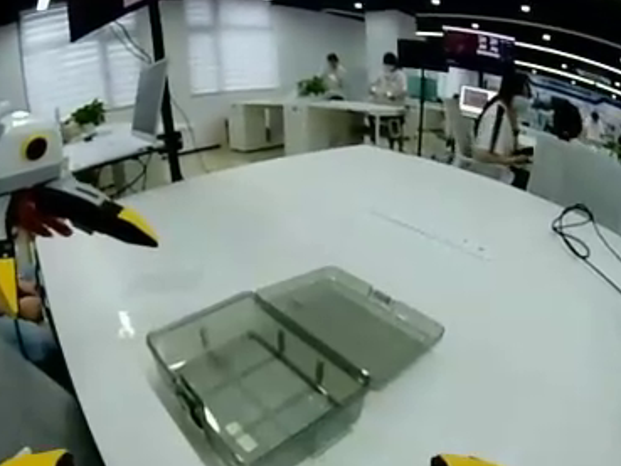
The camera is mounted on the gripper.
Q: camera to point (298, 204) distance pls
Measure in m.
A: 0.724 m
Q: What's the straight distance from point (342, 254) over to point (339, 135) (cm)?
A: 399.3 cm
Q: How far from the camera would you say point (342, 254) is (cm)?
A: 52.1 cm
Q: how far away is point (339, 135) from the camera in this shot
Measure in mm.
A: 4301 mm
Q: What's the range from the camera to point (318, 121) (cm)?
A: 407.7 cm
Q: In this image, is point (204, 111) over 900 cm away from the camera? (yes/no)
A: no
